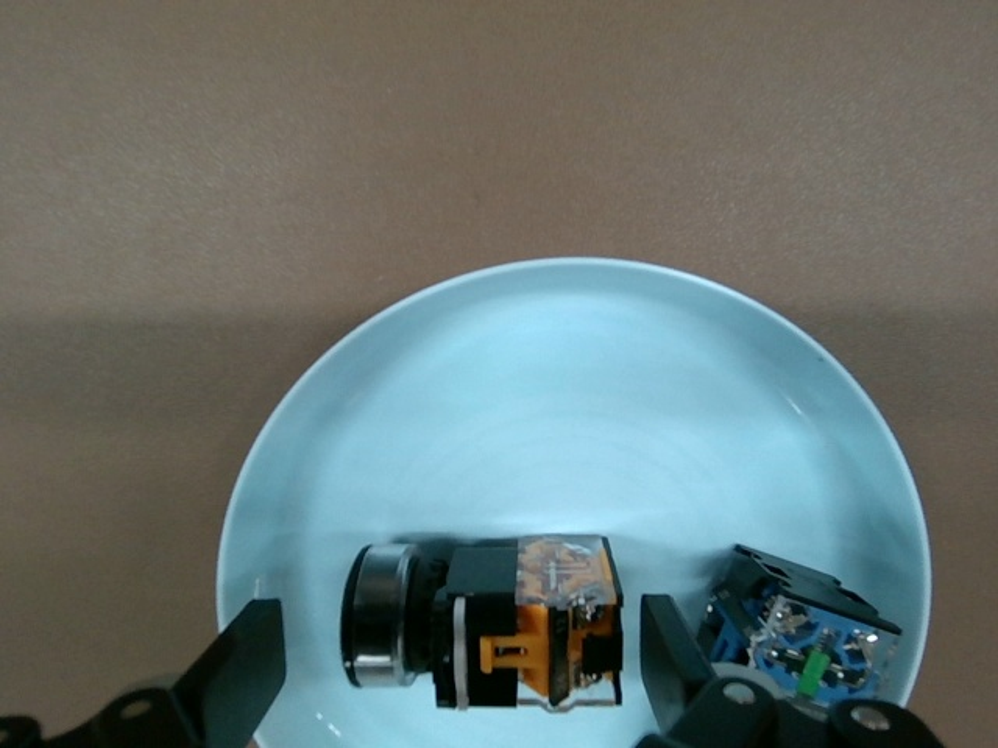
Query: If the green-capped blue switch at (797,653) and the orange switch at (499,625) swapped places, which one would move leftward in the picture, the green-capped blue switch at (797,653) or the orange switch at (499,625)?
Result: The green-capped blue switch.
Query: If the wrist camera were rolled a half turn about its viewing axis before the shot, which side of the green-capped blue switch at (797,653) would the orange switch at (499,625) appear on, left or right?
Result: Right.
